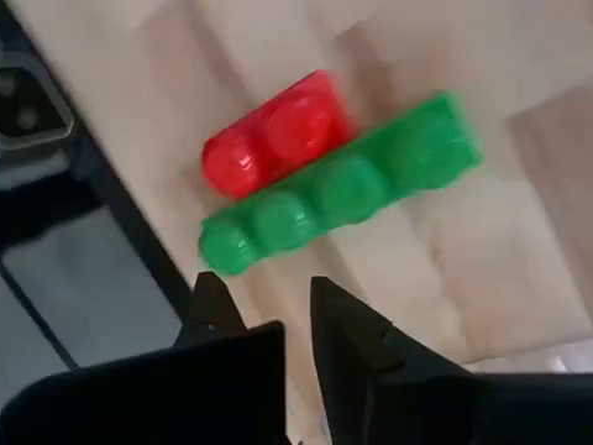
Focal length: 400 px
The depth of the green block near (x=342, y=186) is 15.5 cm.
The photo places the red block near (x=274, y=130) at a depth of 15.3 cm.
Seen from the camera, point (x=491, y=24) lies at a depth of 15.3 cm.
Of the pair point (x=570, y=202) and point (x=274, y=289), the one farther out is point (x=274, y=289).
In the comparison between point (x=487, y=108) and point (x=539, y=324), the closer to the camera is point (x=487, y=108).
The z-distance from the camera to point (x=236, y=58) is 18.3 cm.
